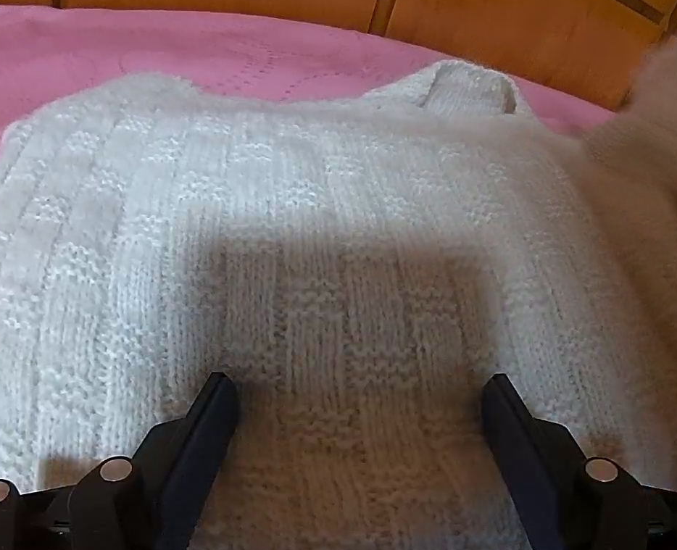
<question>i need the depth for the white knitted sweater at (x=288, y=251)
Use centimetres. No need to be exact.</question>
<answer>~14 centimetres</answer>
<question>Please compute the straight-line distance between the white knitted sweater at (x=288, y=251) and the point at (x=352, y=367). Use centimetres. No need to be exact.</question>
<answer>~4 centimetres</answer>
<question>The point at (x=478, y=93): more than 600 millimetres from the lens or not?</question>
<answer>No</answer>
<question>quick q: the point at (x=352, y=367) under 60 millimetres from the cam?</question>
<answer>No</answer>
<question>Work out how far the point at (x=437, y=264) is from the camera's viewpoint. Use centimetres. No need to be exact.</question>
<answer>~14 centimetres</answer>
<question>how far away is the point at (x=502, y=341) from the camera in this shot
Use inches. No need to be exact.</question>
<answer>~5 inches</answer>
